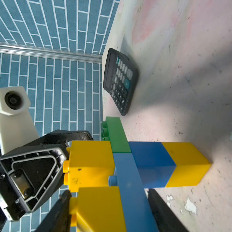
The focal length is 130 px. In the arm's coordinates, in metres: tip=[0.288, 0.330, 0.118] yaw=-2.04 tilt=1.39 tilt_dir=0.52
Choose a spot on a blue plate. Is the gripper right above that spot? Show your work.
Blue plate: at (132, 193)
Going straight down, the gripper lands at: (225, 184)
Gap right in the picture ≈ 0.014 m (measured in the arm's xy plane; from this camera angle, the point appears left of the landing spot)
Gap up in the picture ≈ 0.006 m (measured in the arm's xy plane; from this camera angle, the point appears below the landing spot)
Picture right, in the arm's axes = (cos(yaw), sin(yaw)) = (cos(-2.04), sin(-2.04)) = (-0.452, -0.892)
Picture up, in the arm's axes = (-sin(yaw), cos(yaw)) = (0.892, -0.452)
Move = gap right * picture right + gap up * picture up = 0.014 * (-0.452, -0.892) + 0.006 * (0.892, -0.452) = (-0.001, -0.015) m
Goal = tip + move = (0.288, 0.330) + (-0.001, -0.015) = (0.287, 0.315) m
Length of the move = sqrt((-0.001)^2 + (-0.015)^2) = 0.015 m
Lined up (within 0.02 m)? 0.015 < 0.02, so yes
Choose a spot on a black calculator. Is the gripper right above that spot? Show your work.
Black calculator: at (120, 80)
Going straight down, the gripper lands at: (225, 184)
Gap right in the picture ≈ -0.207 m
Gap up in the picture ≈ 0.172 m
Picture right, in the arm's axes = (cos(yaw), sin(yaw)) = (cos(-2.04), sin(-2.04)) = (-0.452, -0.892)
Picture up, in the arm's axes = (-sin(yaw), cos(yaw)) = (0.892, -0.452)
Move = gap right * picture right + gap up * picture up = -0.207 * (-0.452, -0.892) + 0.172 * (0.892, -0.452) = (0.247, 0.107) m
Goal = tip + move = (0.288, 0.330) + (0.247, 0.107) = (0.535, 0.437) m
Length of the move = sqrt(0.247^2 + 0.107^2) = 0.269 m
Lined up (within 0.02 m)? 0.269 >= 0.02, so no
